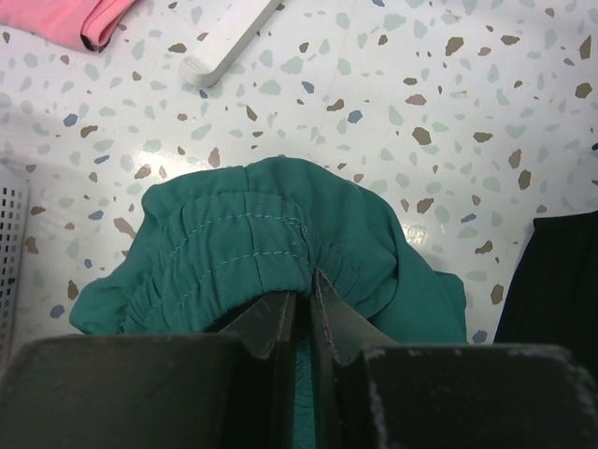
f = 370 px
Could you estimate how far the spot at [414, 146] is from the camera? about 0.374 metres
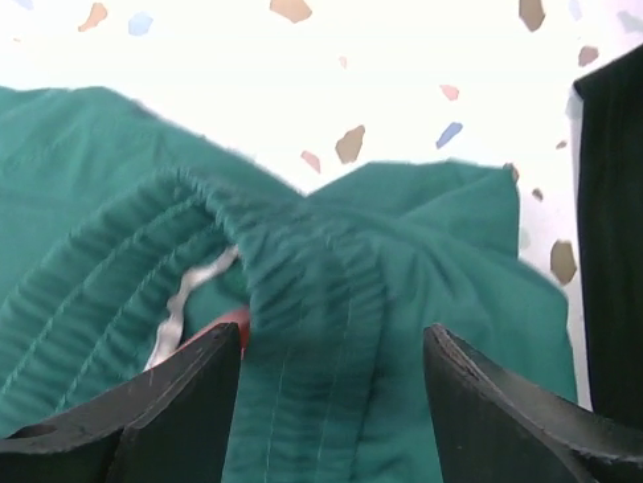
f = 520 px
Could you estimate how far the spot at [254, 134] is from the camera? about 0.251 metres
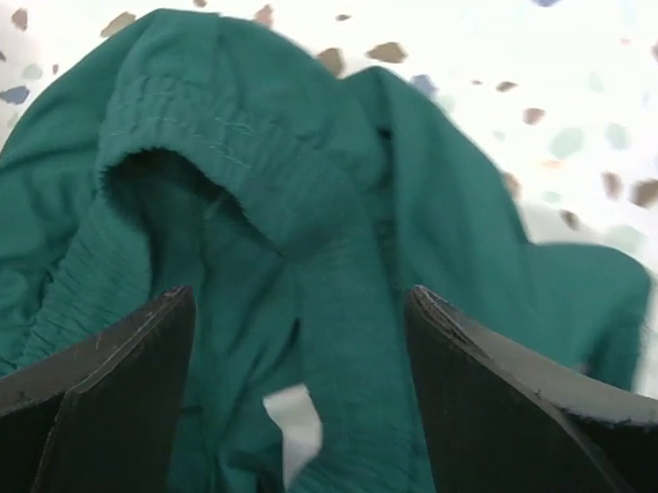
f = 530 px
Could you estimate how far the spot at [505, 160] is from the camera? about 0.277 metres
